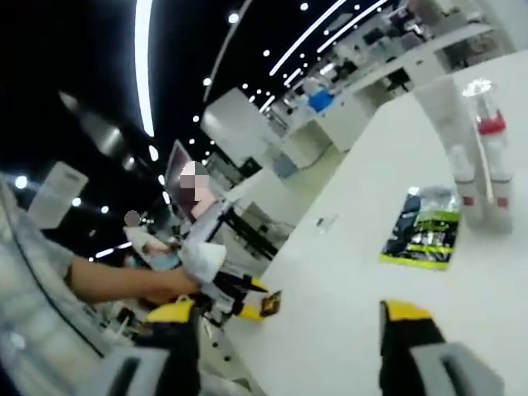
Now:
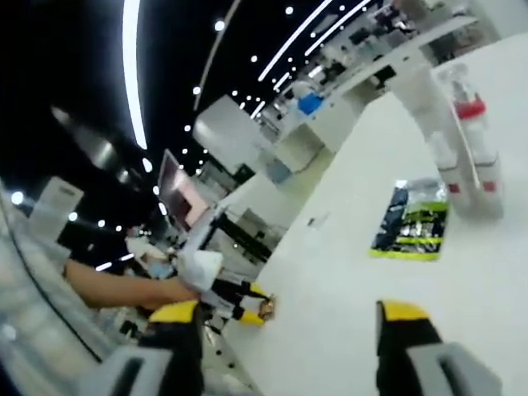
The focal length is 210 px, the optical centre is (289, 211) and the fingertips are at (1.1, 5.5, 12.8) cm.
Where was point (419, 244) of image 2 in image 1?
[430, 253]
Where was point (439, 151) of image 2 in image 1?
[458, 164]
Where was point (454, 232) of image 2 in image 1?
[465, 243]
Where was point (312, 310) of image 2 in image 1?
[317, 311]
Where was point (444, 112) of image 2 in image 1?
[466, 126]
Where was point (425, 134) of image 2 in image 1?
[446, 147]
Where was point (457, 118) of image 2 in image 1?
[478, 133]
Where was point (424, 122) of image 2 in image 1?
[445, 135]
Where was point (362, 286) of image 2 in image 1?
[370, 289]
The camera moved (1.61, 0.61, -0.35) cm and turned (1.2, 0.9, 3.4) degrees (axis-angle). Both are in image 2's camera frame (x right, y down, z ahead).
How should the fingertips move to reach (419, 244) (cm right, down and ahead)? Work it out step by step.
Match in image 1: (430, 253)
Lens distortion: too large to triangulate
Depth ≈ 23.8 cm
Right of the camera ≈ 17.3 cm
Down from the camera ≈ 4.4 cm
Offset = (right, down, depth) - fingertips = (17.3, 4.4, 23.8) - (1.1, 5.5, 12.8) = (16.2, -1.1, 11.0) cm
Between the fingers? no
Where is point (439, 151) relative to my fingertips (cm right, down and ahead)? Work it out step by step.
Match in image 1: (458, 164)
Lens distortion: too large to triangulate
Depth ≈ 17.2 cm
Right of the camera ≈ 15.7 cm
Down from the camera ≈ -6.3 cm
Offset = (right, down, depth) - fingertips = (15.7, -6.3, 17.2) - (1.1, 5.5, 12.8) = (14.6, -11.8, 4.4) cm
Between the fingers? no
